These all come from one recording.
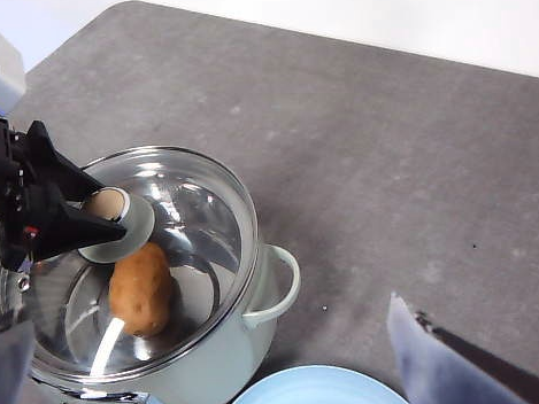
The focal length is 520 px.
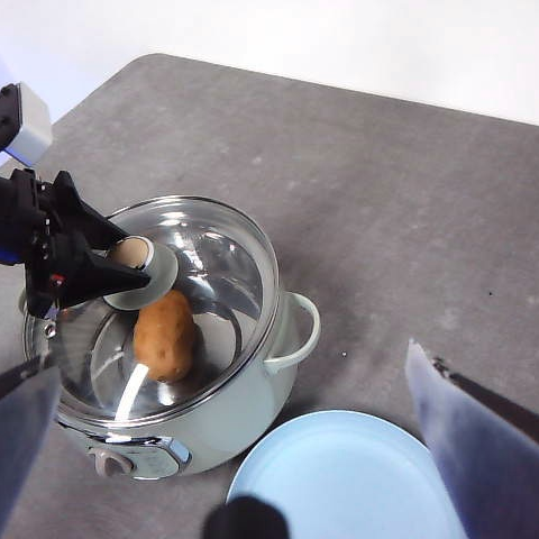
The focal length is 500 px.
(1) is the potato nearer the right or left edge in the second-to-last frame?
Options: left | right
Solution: left
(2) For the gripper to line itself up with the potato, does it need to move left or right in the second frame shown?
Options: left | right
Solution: left
